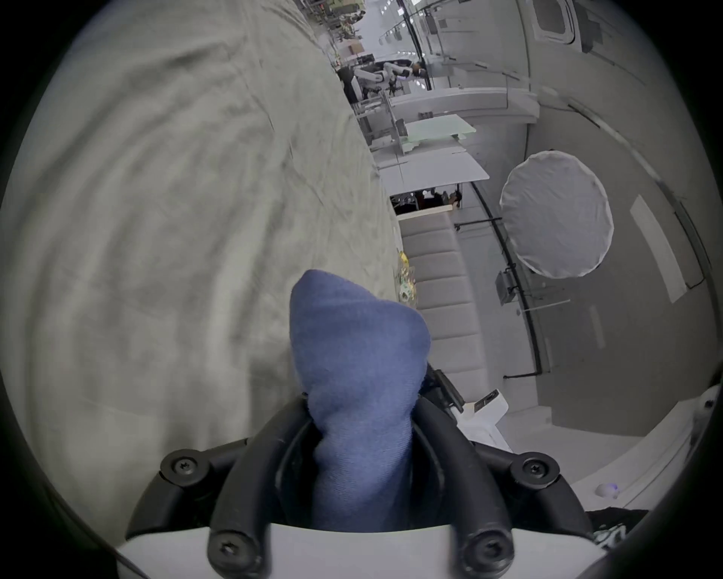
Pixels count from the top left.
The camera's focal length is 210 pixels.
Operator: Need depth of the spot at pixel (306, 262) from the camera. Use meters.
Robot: 0.230 m
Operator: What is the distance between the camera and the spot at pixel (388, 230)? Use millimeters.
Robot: 881 mm
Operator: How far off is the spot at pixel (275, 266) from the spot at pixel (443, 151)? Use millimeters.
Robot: 4031 mm
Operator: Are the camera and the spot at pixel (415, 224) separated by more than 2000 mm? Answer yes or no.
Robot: No
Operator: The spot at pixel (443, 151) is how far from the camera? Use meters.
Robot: 3.052 m
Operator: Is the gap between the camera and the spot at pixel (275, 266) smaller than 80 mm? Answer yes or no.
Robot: No
